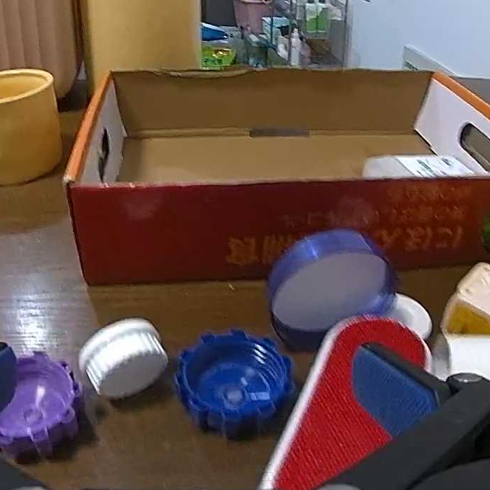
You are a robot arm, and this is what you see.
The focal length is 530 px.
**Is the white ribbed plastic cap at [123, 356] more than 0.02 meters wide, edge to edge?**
Yes

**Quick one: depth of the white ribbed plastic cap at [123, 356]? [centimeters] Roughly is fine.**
Estimated at 23 centimeters.

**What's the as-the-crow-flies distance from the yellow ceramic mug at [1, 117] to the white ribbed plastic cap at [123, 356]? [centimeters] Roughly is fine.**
The distance is about 26 centimeters.

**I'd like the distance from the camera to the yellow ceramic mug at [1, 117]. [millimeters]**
405 millimeters.

